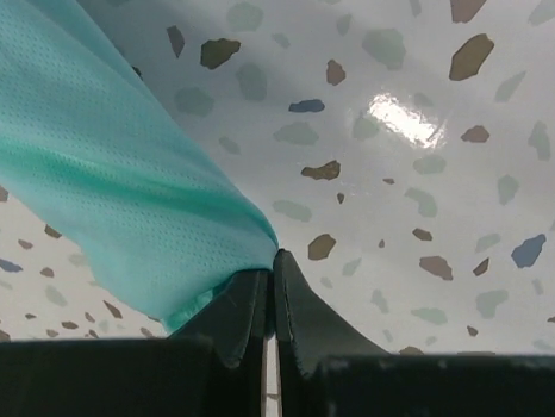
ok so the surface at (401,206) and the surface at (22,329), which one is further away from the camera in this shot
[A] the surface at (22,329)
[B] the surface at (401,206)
A
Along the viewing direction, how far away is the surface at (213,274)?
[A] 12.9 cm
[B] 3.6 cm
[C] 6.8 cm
A
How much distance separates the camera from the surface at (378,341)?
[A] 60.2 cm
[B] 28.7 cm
B
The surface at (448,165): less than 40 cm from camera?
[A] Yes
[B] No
A
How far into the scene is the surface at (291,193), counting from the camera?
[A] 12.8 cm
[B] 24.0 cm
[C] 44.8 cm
B
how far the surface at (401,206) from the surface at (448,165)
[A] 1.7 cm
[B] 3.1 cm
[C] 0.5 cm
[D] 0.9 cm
B
